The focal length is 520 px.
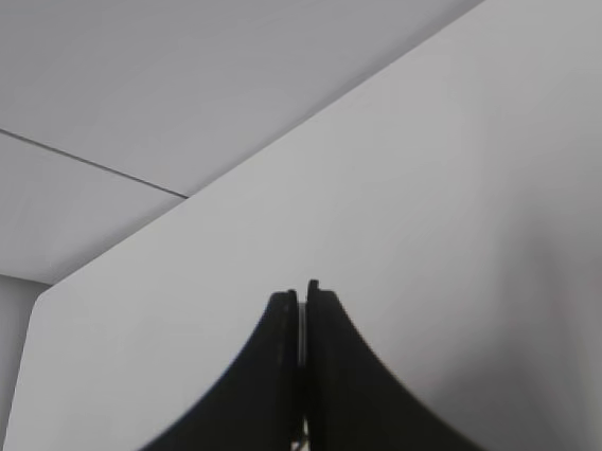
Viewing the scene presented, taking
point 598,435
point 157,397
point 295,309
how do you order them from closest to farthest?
point 295,309 < point 598,435 < point 157,397

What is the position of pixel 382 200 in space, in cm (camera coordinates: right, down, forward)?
(4.7, -1.4, 30.1)

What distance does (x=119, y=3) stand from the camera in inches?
11.06

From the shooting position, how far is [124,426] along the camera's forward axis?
0.449m

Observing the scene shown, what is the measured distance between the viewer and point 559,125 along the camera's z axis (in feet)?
0.766

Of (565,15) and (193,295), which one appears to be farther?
(193,295)

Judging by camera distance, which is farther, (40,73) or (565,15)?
(40,73)

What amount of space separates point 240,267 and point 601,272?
0.246 meters

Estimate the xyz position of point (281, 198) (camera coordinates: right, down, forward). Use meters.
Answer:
(-0.014, -0.019, 0.373)

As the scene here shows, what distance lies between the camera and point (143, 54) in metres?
0.314

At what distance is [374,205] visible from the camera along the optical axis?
30.4 centimetres

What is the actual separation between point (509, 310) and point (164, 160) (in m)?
0.290

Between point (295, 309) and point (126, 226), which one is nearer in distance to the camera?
point (295, 309)

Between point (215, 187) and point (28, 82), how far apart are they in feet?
0.535

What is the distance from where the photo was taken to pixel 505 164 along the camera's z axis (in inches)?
9.78

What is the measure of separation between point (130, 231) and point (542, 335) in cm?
42.5

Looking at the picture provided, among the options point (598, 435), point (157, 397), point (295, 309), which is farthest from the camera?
point (157, 397)

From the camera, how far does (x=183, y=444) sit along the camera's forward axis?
0.064m

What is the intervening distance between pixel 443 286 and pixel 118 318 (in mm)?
367

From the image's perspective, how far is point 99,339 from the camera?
53.6cm

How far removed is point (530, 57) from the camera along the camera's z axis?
9.98 inches

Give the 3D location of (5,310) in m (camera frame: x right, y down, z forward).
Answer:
(-0.402, 0.116, 0.724)

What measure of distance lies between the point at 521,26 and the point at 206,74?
186 mm
